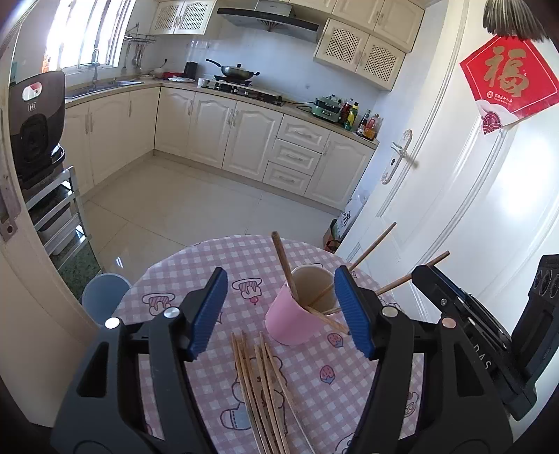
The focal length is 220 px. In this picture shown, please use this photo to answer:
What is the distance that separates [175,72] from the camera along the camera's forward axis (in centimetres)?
182.7

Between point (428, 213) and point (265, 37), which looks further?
point (265, 37)

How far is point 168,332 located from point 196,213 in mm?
1505

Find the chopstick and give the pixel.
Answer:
(283, 262)

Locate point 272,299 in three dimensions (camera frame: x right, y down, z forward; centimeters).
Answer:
(-1.5, 14.0, 34.3)

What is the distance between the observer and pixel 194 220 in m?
1.404

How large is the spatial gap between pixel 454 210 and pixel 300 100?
1925 mm

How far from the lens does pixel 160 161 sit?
6.036 ft

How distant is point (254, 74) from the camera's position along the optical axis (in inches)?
65.31

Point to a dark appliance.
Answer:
(35, 122)

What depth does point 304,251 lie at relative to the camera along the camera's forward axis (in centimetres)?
45.9

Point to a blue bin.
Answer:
(104, 293)

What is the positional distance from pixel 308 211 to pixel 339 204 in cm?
30.3

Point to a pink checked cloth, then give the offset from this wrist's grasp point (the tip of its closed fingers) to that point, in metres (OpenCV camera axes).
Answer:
(196,265), offset (-0.147, 0.051, 0.215)

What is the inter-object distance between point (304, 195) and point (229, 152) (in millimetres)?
781

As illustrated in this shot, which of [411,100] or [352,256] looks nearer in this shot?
[352,256]

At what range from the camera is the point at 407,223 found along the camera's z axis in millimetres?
632

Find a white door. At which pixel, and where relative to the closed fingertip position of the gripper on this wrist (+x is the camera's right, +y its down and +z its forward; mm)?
(436, 174), offset (480, -161, 403)

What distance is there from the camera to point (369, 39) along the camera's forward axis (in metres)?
1.288

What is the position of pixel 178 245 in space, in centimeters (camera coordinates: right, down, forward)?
(-62.2, 18.1, 119.6)

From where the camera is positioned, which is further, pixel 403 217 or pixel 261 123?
pixel 261 123

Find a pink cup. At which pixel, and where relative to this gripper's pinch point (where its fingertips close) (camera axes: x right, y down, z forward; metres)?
(297, 320), offset (0.019, 0.090, 0.105)

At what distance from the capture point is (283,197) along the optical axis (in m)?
1.984
